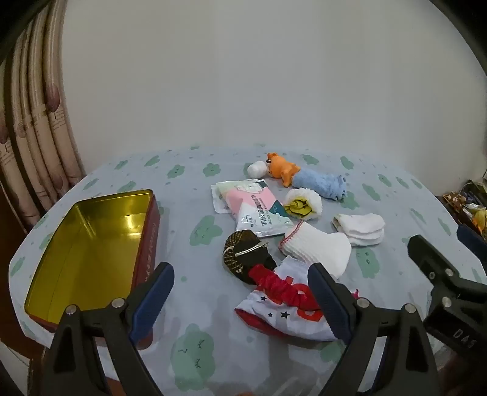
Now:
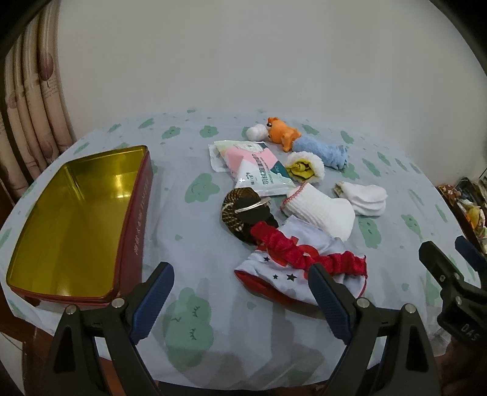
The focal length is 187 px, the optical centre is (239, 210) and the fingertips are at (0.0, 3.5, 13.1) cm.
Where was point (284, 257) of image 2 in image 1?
[279, 296]
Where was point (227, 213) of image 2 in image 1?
[228, 256]
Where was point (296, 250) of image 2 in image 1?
[290, 290]
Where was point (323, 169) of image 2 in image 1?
[320, 204]
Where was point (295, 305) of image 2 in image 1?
[288, 339]
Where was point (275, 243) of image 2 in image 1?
[271, 284]
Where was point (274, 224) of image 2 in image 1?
[271, 265]
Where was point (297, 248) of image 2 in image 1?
[292, 287]
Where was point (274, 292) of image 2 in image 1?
[269, 328]
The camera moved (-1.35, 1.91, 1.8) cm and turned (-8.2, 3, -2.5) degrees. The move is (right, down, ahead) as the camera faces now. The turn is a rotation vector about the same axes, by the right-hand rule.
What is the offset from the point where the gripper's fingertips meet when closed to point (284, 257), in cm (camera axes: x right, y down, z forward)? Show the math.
Same point in image 1: (279, 296)
Lens distortion: too large to triangulate
Depth by eye ≈ 16.1 cm
Right of the camera ≈ 4.0 cm
Down from the camera ≈ 4.2 cm
From the fingertips = (right, down, depth) - fingertips = (4.0, 4.2, 16.1) - (0.0, 3.5, 13.1) = (4.0, 0.7, 3.0) cm
Between the fingers? no
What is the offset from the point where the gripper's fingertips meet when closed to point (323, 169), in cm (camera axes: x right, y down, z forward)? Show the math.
Same point in image 1: (320, 204)
Lens distortion: too large to triangulate
Depth by eye ≈ 26.0 cm
Right of the camera ≈ 12.7 cm
Down from the camera ≈ -6.2 cm
From the fingertips = (right, down, depth) - fingertips = (12.7, -6.2, 26.0) - (0.0, 3.5, 13.1) = (12.7, -9.7, 12.9) cm
Between the fingers? no
